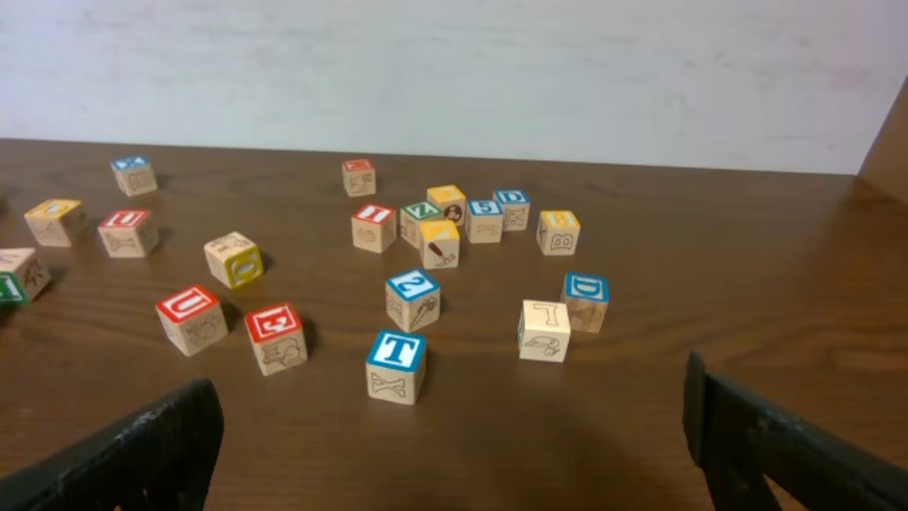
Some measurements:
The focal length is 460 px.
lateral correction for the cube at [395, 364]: left
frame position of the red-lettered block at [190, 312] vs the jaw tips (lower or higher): higher
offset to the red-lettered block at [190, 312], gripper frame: left: 169 mm, down: 87 mm, forward: 180 mm
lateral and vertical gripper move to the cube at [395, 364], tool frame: left: 33 mm, down: 100 mm
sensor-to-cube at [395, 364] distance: 270 mm
